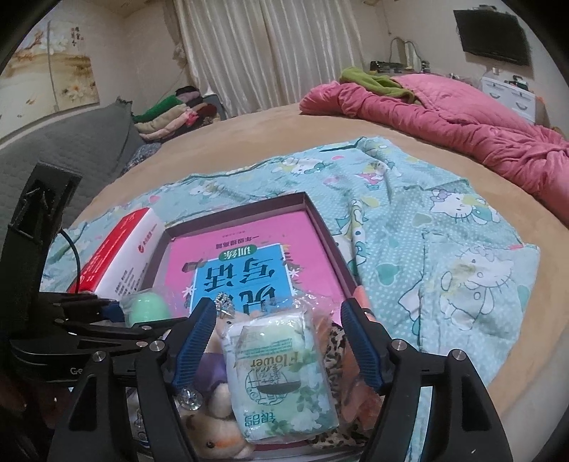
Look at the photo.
What distance is the surface at <165, 88> from the camera at? [cm] Digits only. -> 191.5
Which would the camera see as farther away: the surface at <179, 356> or the surface at <351, 124>? -> surface at <351, 124>
How far does the camera sit from the surface at <297, 413>? [cm] Digits only. -> 9.0
I need to know: is the surface at <210, 230> nearer the camera than the surface at <284, 318> is? -> nope
How far is the surface at <271, 114> from me, looking through this camera? [cm] Digits only. -> 118.8
What is the direct line distance between the surface at <297, 413> and the surface at <284, 318>? [cm] Digits only. -> 5.6
